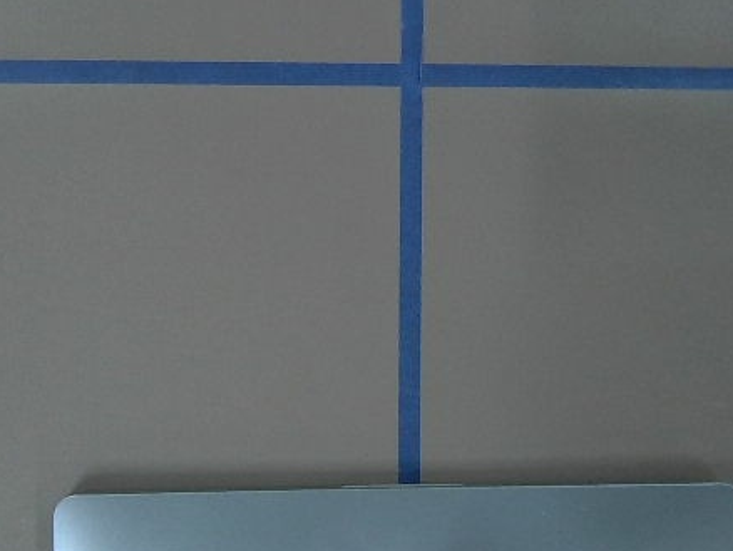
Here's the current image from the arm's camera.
Kindly provide the distance between the surface at x=615, y=69 and the surface at x=506, y=148.
Options: 3.4 cm | 6.0 cm
Answer: 6.0 cm
Find the depth of the surface at x=199, y=483.
Options: 21.7 cm | 34.0 cm
Answer: 34.0 cm
I want to know how far the surface at x=663, y=493 is from the camera.
Options: 55.9 cm | 35.1 cm
Answer: 35.1 cm
Tell me if the surface at x=506, y=148 is nearer to the camera than 10 cm.
Options: Yes | No
Answer: No
What is the distance between the surface at x=199, y=483 and the surface at x=434, y=36, measured point to point?
Options: 22.4 cm | 32.2 cm
Answer: 22.4 cm
Can you tell how far the surface at x=350, y=99 is from the camera?
Options: 115.0 cm | 34.5 cm | 63.0 cm
Answer: 34.5 cm
